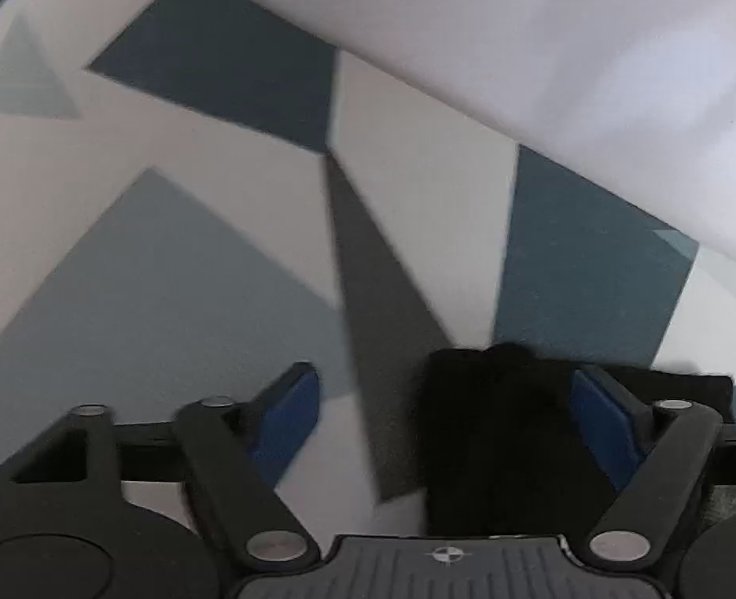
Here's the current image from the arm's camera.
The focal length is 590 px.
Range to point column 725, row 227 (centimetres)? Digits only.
26.9
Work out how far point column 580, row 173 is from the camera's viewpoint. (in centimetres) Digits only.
27.2
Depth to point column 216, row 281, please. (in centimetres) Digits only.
18.6
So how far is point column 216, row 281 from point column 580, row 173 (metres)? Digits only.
0.185
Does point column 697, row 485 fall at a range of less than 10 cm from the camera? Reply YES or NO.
YES
